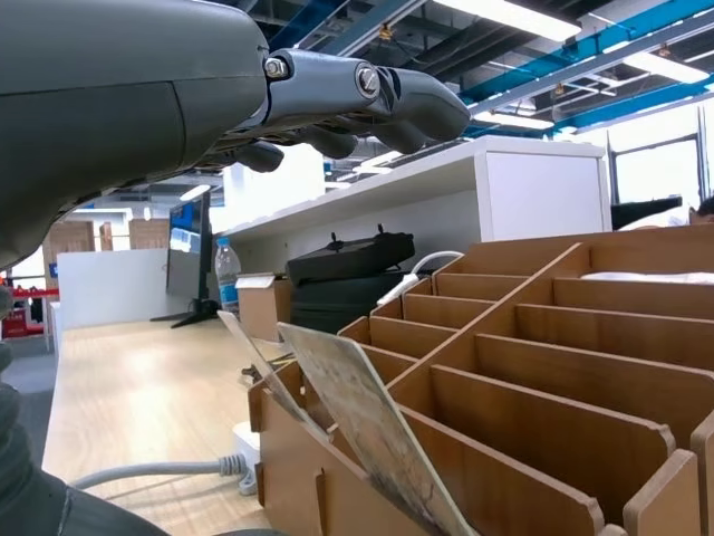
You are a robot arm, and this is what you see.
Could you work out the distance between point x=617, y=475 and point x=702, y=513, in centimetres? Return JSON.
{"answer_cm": 2.0}
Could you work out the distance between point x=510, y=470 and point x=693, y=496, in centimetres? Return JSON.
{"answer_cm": 3.8}
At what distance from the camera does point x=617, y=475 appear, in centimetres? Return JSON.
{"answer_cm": 12.7}
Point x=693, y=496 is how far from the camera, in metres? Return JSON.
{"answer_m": 0.107}
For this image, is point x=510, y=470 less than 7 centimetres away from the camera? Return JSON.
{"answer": false}
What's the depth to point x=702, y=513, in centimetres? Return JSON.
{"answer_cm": 10.9}
